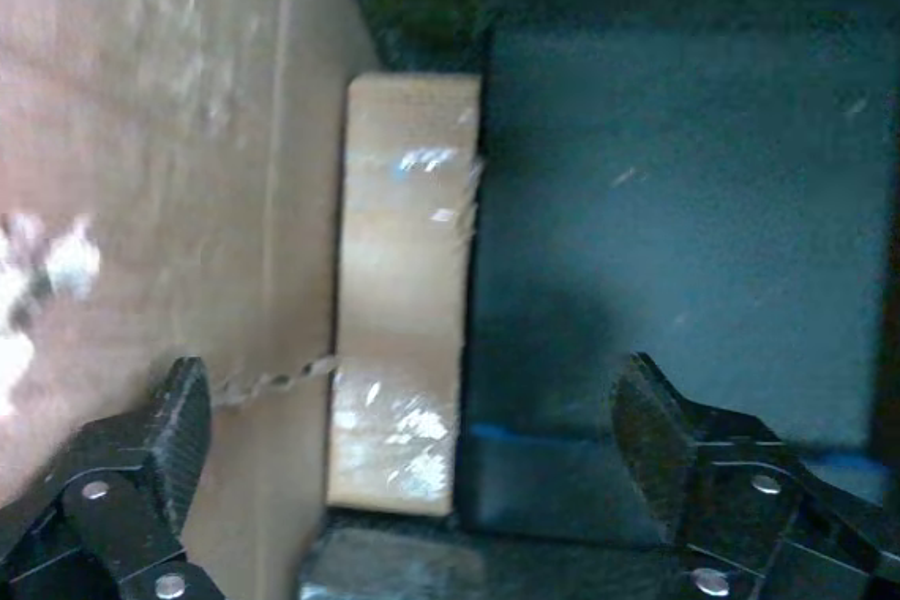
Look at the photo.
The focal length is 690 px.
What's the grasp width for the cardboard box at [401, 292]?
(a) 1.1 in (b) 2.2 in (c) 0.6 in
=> (b)
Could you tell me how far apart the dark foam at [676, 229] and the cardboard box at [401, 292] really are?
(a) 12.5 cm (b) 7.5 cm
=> (a)
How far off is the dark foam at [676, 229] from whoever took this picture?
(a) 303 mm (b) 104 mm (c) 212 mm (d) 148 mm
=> (a)
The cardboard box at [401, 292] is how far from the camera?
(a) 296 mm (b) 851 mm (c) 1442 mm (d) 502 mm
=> (a)
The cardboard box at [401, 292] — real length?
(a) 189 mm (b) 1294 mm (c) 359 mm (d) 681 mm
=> (a)
